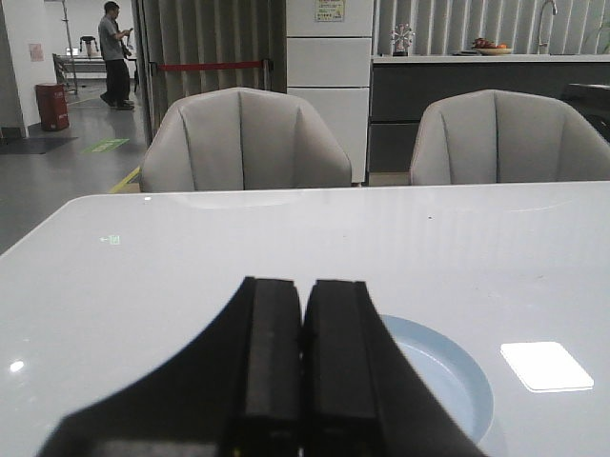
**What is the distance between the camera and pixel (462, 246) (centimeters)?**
~66.3 cm

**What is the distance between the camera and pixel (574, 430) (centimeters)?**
~34.4 cm

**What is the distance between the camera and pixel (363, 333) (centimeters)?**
~9.3 cm

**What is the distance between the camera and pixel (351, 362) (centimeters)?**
~8.4 cm

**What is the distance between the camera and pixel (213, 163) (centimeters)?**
~115.7 cm

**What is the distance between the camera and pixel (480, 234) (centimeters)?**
~70.1 cm

